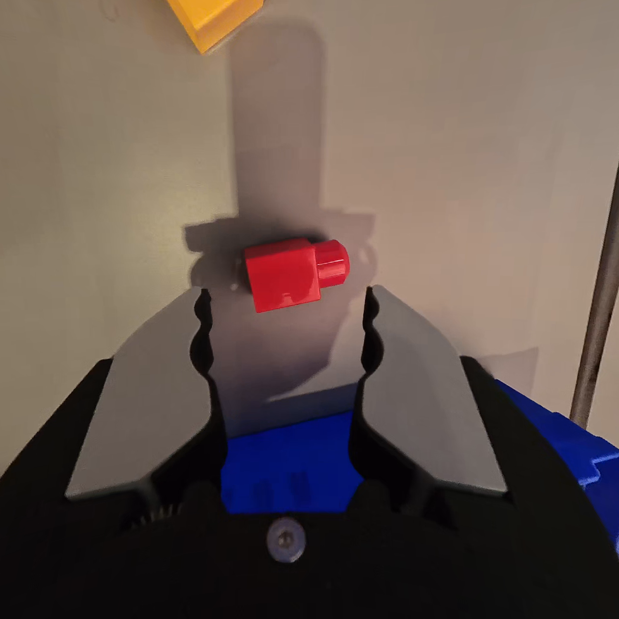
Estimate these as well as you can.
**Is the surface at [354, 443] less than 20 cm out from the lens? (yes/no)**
yes

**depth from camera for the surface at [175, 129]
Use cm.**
17.1

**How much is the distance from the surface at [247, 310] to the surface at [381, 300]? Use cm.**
12.0

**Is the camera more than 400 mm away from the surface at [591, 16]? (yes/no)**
no

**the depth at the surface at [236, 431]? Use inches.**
9.9

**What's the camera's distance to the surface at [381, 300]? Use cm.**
11.8

